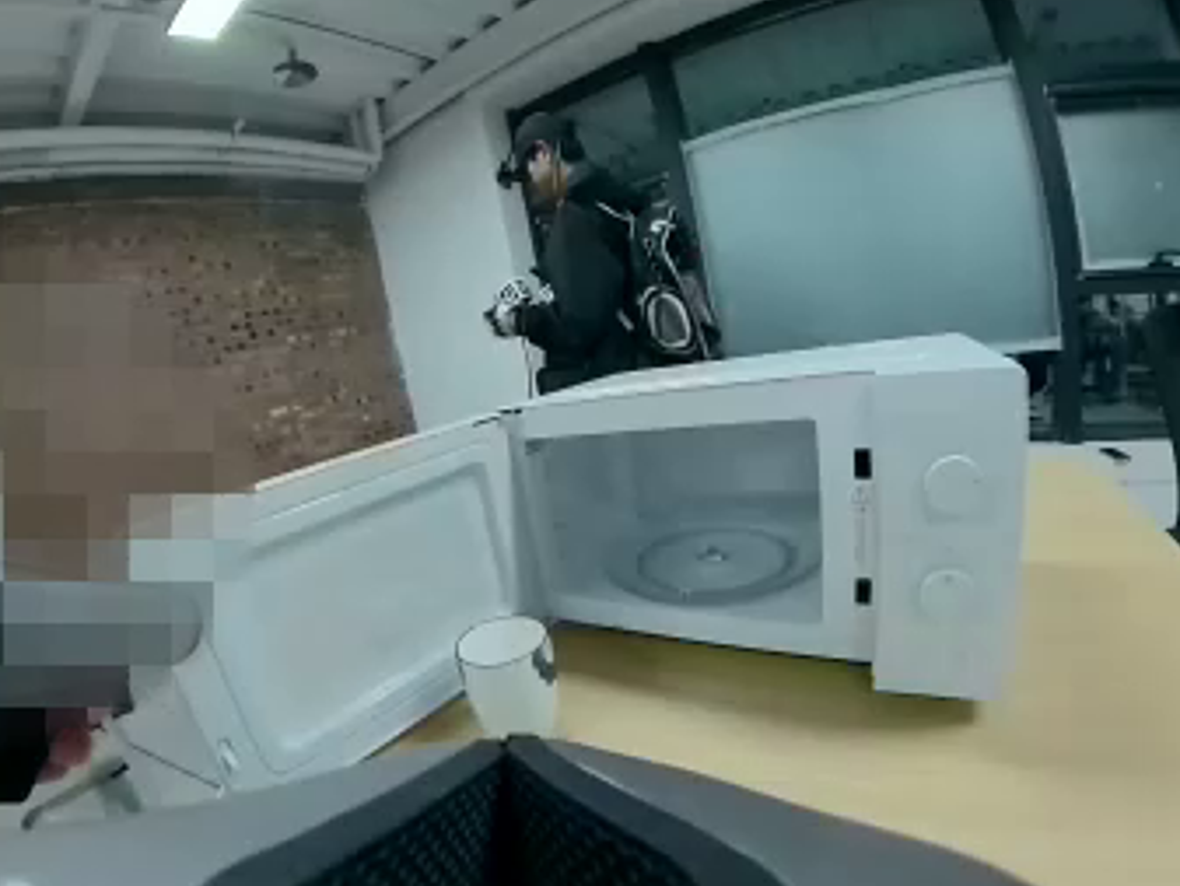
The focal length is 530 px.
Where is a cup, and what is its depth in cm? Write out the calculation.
Position in the image: (502, 670)
Edges: (463, 677), (554, 677)
Span in pixels = 554 − 463 = 91 px
Real span ≈ 7.0 cm
Depth = focal length × real span / span in pixels = 530 × 7.0 / 91 = 40.8 cm
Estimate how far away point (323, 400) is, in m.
3.15
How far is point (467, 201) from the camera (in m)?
2.80
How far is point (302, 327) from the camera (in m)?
3.02
